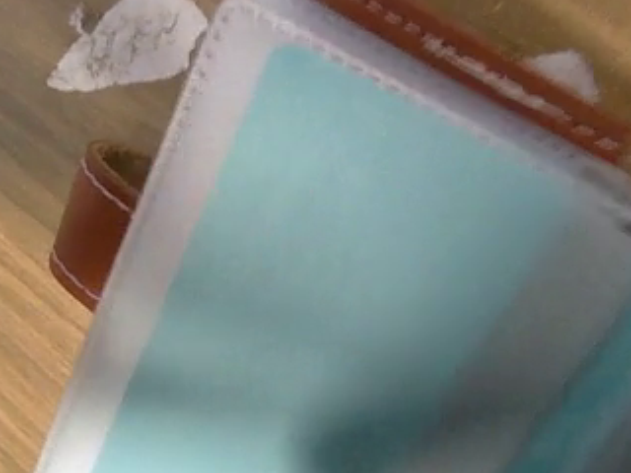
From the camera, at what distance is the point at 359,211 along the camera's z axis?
9.0cm

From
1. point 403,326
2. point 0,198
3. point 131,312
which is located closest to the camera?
point 403,326

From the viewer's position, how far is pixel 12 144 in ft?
0.498

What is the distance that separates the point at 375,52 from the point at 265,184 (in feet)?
0.068

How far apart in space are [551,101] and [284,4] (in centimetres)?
3.4

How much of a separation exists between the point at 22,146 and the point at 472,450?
4.11 inches

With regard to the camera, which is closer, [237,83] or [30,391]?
[237,83]

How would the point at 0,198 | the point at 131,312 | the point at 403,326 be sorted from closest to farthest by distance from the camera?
the point at 403,326 < the point at 131,312 < the point at 0,198

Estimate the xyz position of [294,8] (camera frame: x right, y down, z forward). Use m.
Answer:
(-0.002, -0.027, 0.095)

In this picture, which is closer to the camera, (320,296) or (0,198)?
(320,296)

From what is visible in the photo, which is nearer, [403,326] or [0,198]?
[403,326]

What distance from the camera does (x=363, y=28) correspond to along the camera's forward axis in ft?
0.312

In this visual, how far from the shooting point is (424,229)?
87mm

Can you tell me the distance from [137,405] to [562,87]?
0.072 metres

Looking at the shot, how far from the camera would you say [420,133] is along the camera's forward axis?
8.6cm

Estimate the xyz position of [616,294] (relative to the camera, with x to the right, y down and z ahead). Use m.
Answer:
(0.032, 0.006, 0.079)

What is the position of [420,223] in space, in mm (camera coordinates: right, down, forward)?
(12, -1, 87)

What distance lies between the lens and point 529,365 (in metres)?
0.084

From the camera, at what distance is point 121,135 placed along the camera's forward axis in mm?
136

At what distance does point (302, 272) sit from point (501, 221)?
2.5 centimetres

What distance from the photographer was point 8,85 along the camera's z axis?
150 millimetres

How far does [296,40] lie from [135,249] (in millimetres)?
37

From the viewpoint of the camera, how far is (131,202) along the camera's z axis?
118mm
